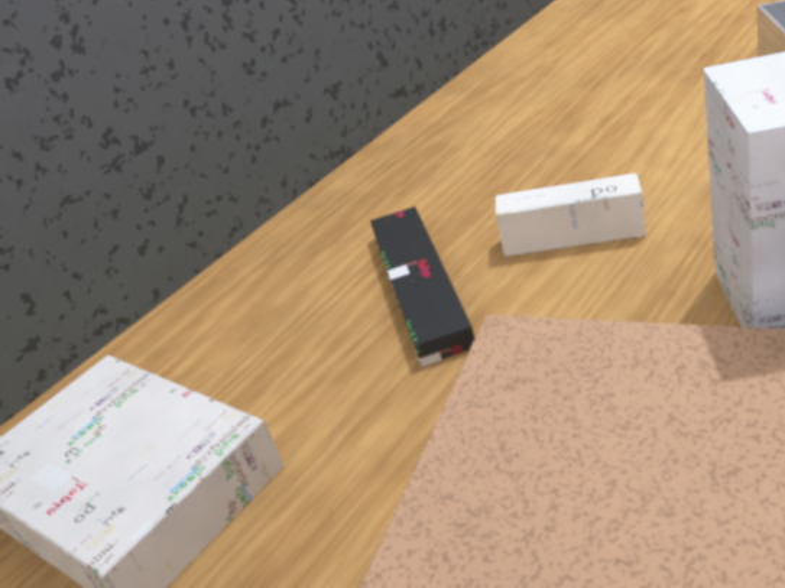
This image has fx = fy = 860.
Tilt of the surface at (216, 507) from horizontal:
90°
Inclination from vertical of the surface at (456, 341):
0°
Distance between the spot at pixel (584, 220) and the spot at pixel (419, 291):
98 millimetres
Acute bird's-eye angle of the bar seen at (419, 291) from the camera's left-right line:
79°
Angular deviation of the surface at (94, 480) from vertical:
90°
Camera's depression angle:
34°
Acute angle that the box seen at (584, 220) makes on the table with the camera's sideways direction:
6°
